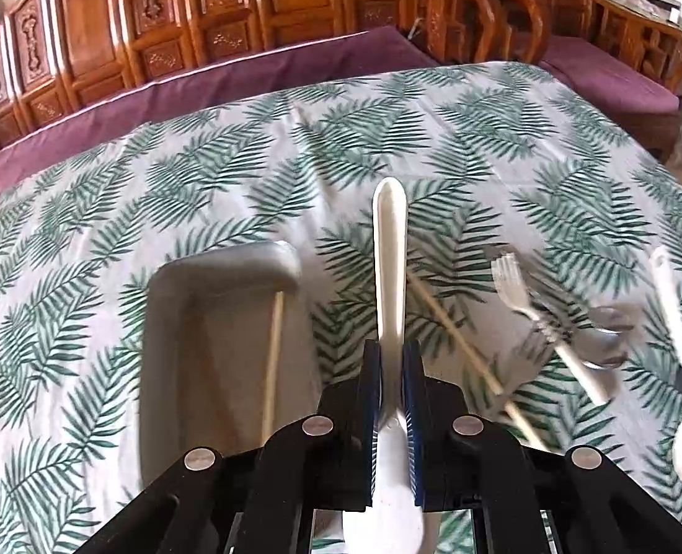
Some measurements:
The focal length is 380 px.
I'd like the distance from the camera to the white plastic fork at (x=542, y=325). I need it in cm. 27.6 cm
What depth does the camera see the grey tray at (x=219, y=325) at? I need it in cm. 30.4 cm
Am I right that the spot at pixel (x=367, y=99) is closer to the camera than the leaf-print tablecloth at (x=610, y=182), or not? No
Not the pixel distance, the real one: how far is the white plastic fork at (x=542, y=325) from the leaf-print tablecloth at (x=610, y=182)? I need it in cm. 25.4 cm
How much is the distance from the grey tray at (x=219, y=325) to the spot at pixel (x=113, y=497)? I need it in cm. 17.4 cm
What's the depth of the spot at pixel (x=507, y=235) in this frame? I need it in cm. 33.9 cm
